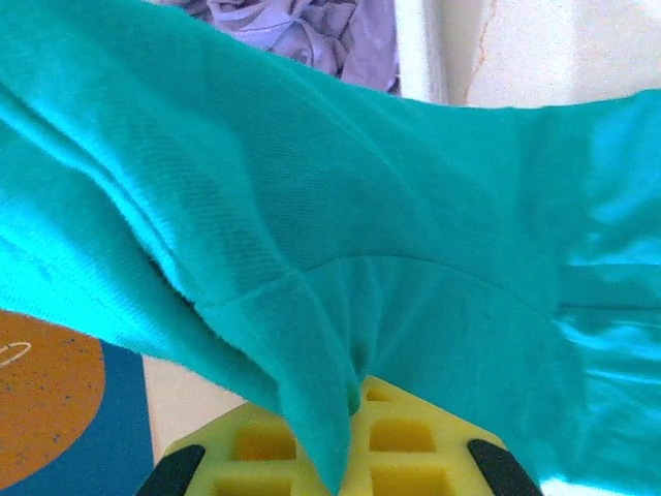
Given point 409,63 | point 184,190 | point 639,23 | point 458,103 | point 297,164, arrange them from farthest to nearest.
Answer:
1. point 458,103
2. point 639,23
3. point 409,63
4. point 297,164
5. point 184,190

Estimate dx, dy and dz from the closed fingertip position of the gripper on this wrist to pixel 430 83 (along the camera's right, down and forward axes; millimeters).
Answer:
(43, -110, 90)

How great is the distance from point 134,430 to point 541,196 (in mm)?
358

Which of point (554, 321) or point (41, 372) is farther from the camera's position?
point (41, 372)

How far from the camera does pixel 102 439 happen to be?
0.326m

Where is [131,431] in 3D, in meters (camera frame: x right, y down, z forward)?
(-0.170, 0.157, 0.343)

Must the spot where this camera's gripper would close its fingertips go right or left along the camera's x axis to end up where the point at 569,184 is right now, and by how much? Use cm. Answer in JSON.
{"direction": "right", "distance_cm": 12.5}

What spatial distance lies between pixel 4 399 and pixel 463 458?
0.346m

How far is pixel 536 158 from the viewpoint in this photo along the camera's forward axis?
0.693 feet

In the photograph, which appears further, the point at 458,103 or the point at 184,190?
the point at 458,103

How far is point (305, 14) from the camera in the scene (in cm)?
27.6

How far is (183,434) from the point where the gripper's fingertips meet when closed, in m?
0.341

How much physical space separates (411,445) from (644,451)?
0.713ft

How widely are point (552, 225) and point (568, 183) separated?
0.024 meters

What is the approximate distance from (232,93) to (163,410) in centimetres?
36.5

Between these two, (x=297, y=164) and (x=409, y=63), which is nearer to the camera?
(x=297, y=164)

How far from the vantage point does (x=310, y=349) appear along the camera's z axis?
6.2 cm

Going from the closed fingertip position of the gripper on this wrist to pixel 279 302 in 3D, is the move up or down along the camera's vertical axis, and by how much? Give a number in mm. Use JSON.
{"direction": "up", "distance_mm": 27}

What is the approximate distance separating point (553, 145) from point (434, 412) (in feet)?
0.631

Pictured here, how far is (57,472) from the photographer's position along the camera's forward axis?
30.3 cm

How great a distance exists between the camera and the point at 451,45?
0.274 m

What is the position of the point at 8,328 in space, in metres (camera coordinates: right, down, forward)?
(-0.233, 0.058, 0.290)

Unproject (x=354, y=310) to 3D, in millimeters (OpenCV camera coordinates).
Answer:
(5, 13, 85)

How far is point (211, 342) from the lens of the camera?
0.198 ft

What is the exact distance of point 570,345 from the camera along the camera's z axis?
0.729 feet

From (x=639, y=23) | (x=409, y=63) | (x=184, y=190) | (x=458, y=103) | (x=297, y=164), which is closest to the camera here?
(x=184, y=190)

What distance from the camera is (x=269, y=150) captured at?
0.074 meters
